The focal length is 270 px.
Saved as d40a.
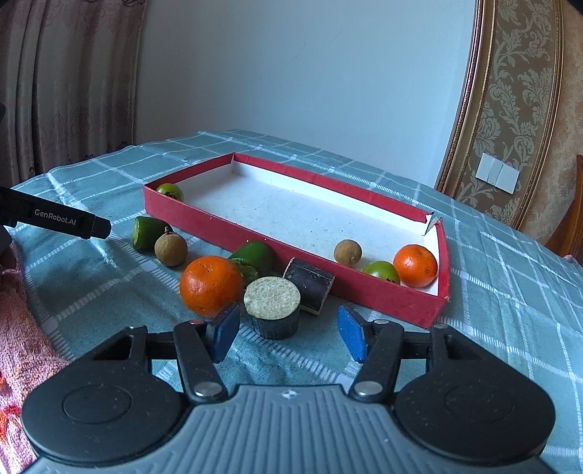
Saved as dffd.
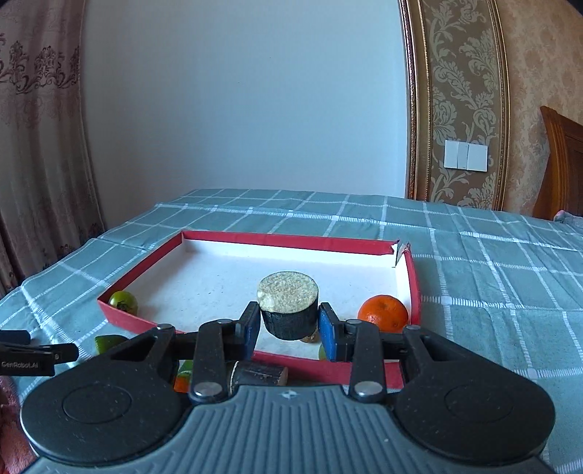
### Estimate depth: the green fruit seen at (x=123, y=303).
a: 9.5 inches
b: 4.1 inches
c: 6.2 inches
a: 9.5 inches

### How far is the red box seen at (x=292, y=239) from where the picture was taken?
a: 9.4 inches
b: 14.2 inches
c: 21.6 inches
b: 14.2 inches

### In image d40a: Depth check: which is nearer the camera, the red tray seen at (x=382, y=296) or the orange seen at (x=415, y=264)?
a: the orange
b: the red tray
b: the red tray

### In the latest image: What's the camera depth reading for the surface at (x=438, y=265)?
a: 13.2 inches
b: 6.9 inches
a: 13.2 inches

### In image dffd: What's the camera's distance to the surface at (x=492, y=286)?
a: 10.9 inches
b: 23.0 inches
a: 10.9 inches

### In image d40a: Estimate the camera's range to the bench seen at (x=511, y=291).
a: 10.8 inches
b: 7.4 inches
a: 10.8 inches

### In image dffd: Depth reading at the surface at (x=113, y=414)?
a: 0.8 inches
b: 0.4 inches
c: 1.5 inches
c: 1.5 inches

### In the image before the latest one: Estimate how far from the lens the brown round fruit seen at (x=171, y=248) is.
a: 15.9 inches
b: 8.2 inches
b: 8.2 inches

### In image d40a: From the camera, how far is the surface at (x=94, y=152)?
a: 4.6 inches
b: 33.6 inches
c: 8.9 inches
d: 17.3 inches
b: 33.6 inches

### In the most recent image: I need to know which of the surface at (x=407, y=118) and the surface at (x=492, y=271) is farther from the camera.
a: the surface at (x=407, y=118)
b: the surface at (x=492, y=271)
a: the surface at (x=407, y=118)

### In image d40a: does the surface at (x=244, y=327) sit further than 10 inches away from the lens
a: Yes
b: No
b: No

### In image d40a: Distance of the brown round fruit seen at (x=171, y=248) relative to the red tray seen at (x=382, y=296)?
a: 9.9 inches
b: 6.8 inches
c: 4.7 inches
b: 6.8 inches

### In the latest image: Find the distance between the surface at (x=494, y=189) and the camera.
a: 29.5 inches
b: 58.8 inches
a: 29.5 inches

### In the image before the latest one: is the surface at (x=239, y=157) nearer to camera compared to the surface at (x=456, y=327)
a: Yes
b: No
b: No

